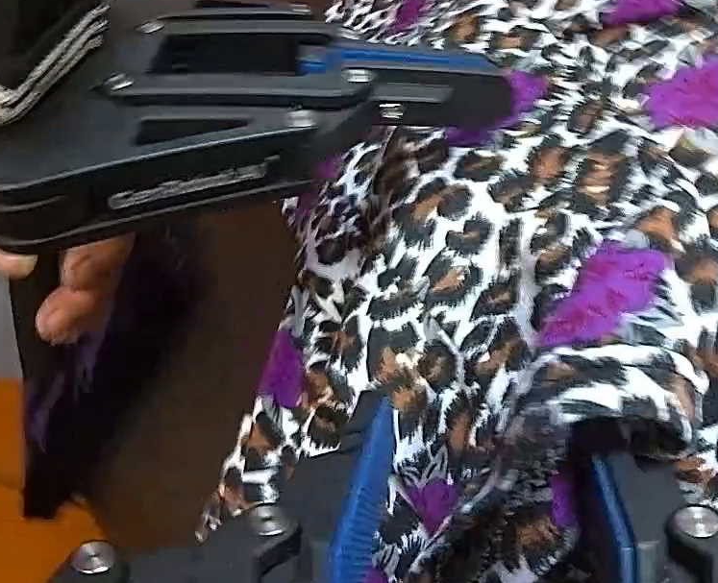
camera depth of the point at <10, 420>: 792mm
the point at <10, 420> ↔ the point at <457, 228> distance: 870mm
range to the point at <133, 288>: 352mm
